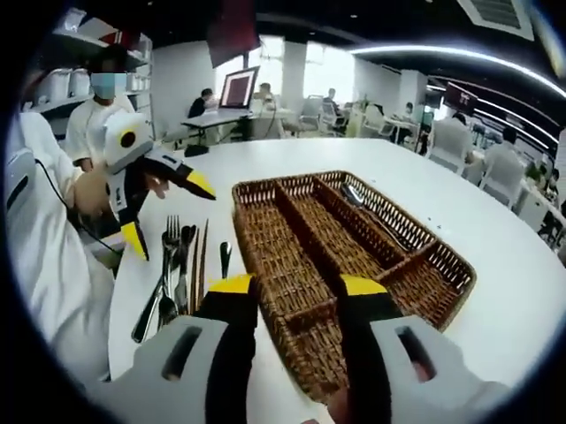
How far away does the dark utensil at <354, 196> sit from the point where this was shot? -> 35.4cm.
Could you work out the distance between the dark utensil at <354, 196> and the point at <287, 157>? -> 33.5cm.
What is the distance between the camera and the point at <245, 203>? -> 35.0cm.
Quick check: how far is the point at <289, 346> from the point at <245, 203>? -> 27.7cm.
